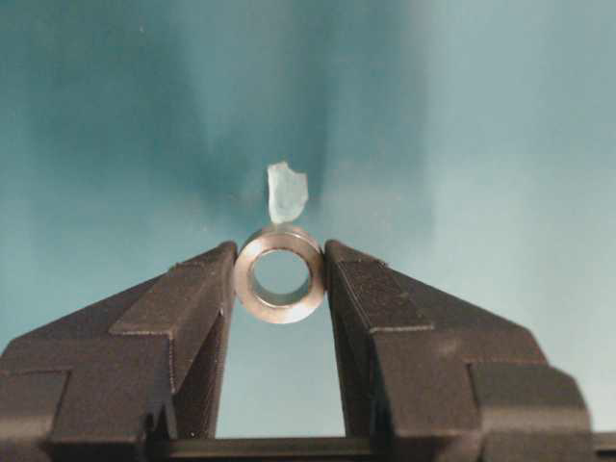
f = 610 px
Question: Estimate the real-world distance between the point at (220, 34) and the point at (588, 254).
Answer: Roughly 5.2 in.

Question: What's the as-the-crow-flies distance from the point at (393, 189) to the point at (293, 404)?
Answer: Roughly 3.0 in.

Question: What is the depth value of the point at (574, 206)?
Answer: Roughly 7.4 in.

